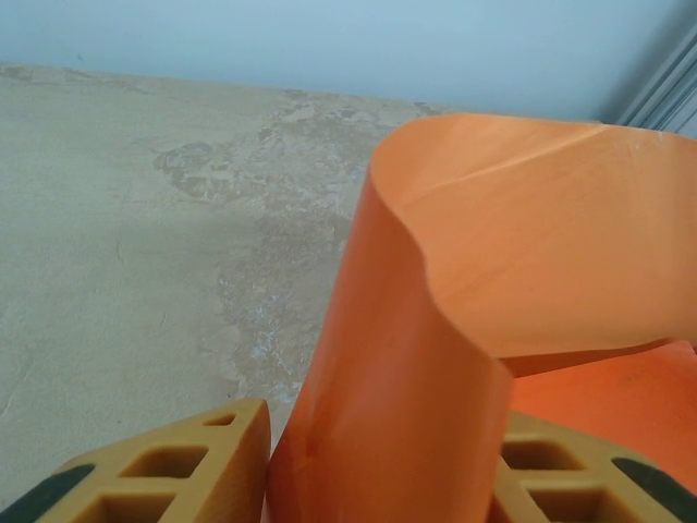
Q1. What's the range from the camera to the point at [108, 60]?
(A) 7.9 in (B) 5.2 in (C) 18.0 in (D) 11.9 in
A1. C

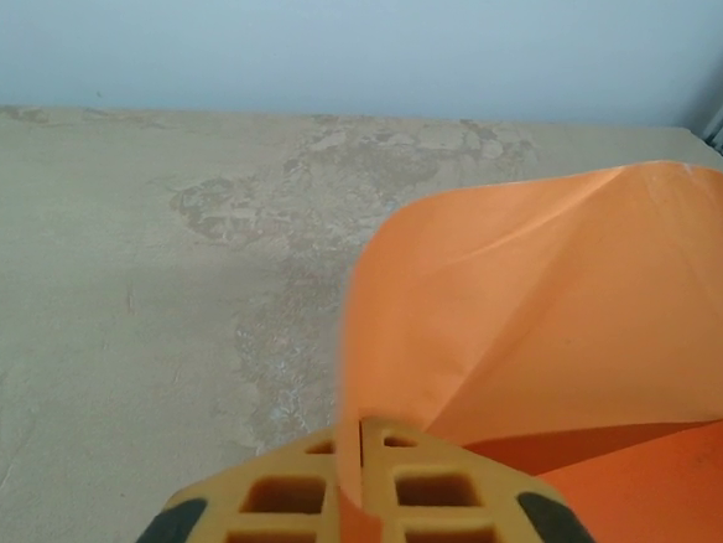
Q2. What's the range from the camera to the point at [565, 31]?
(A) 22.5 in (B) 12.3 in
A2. A

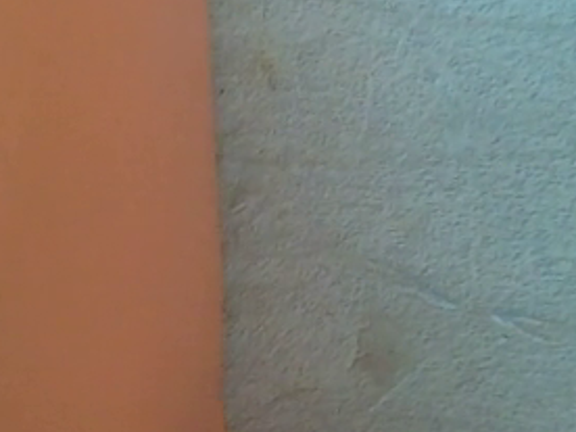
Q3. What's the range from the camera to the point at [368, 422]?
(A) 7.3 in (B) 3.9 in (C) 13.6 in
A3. B

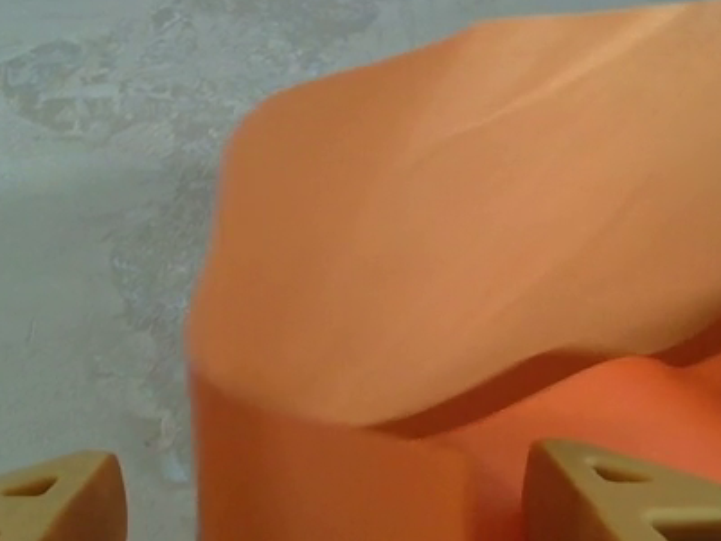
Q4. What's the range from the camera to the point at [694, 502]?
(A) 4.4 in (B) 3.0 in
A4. B

